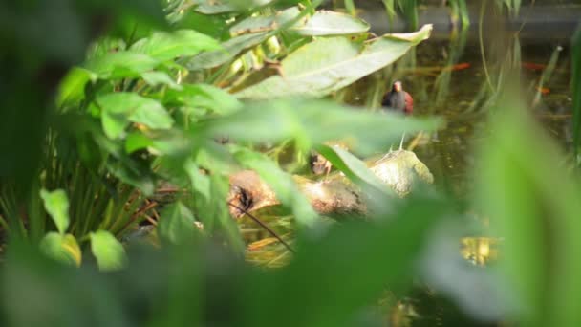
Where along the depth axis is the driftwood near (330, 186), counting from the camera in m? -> Looks like 3.25 m.
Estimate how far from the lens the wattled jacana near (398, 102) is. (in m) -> Its depth is about 4.16 m.
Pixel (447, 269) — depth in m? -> The camera is 1.34 m from pixel (447, 269).
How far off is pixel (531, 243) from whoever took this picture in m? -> About 1.30 m from the camera.
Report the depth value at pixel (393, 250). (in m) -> Its depth is about 1.30 m.
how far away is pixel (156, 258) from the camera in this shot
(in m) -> Its depth is about 1.34 m.
